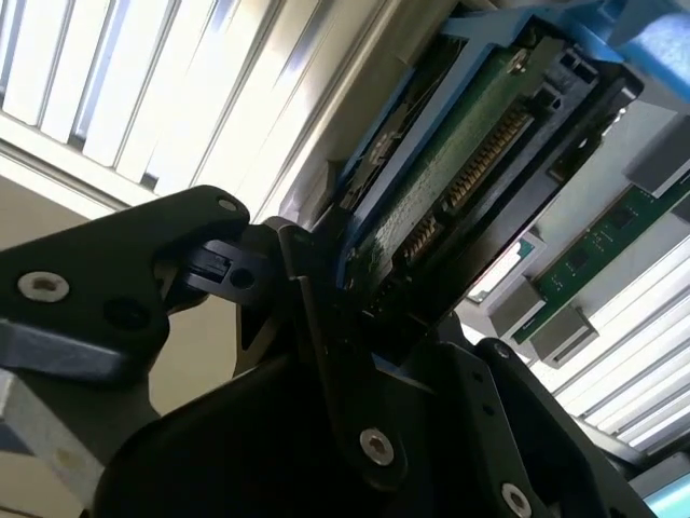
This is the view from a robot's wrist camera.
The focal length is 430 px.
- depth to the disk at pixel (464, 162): 0.10 meters
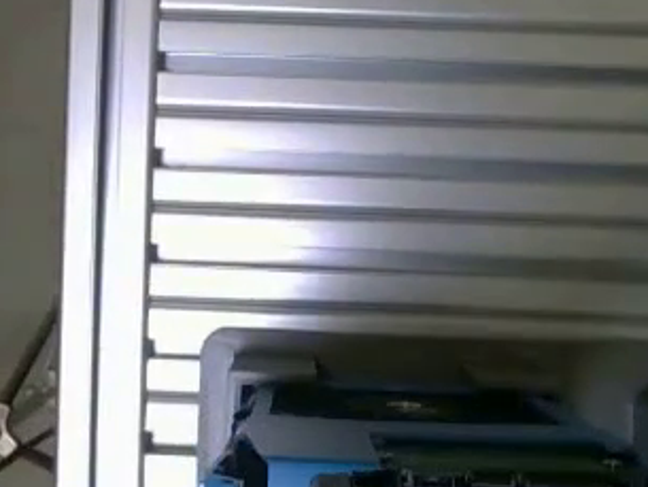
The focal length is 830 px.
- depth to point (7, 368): 1.15 meters
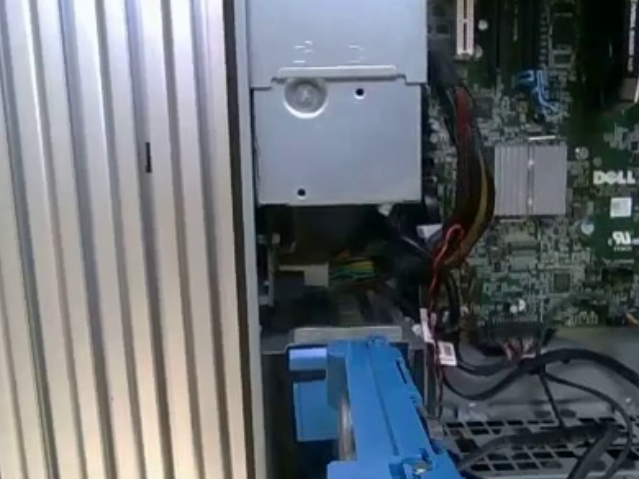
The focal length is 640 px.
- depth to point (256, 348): 0.25 meters
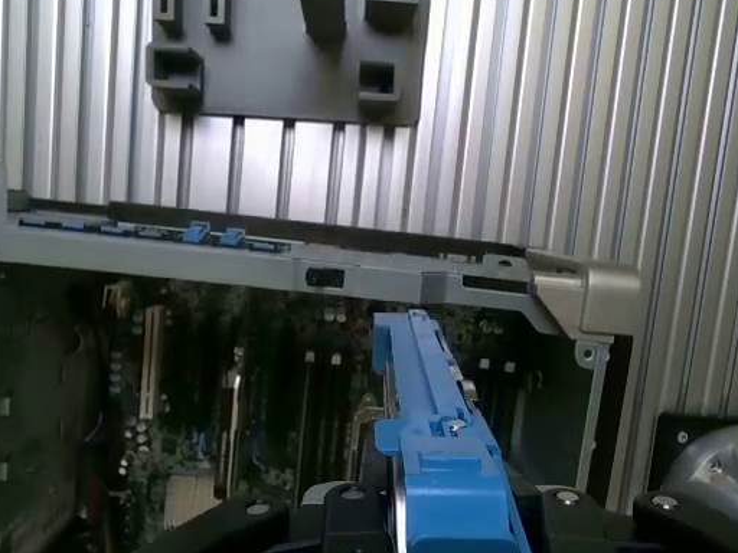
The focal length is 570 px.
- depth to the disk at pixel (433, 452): 0.11 meters
